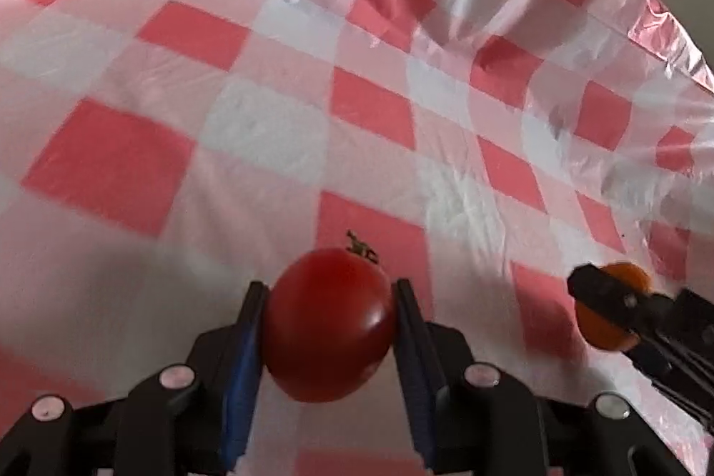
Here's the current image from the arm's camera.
Which way in the image, up or down, should the robot move the red-and-white checked cloth at (117, 20) to put it at the small red tomato at (327, 316)?

Down

Can you confirm whether the small red tomato at (327, 316) is wider than 1.4 cm? (Y/N)

Y

Moving the small red tomato at (327, 316) so it sits at the red-and-white checked cloth at (117, 20): farther from the camera, or closer to the camera?

Farther

